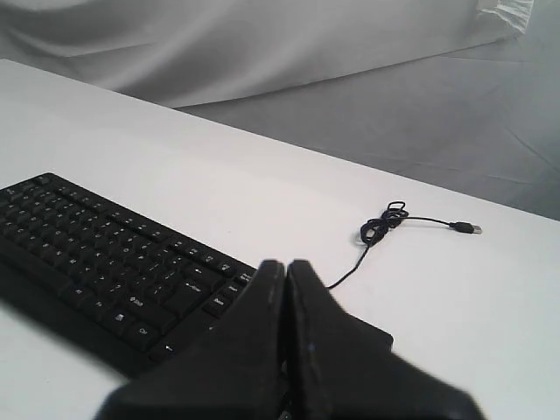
the surface at 401,368 or the surface at 155,162 farther away = surface at 155,162
the surface at 85,95 distance from lens (centimetres) = 82.5
distance between the surface at 85,95 and the surface at 112,181 (centimetres) = 35.6
the surface at 91,374 distance to camera (centimetres) = 30.7
distance from the surface at 401,368 to the surface at 131,140 (centimetres) = 66.2
the surface at 155,162 ↔ the surface at 248,27 distance (centimetres) = 41.8
the surface at 131,140 depth (centimetres) = 66.9
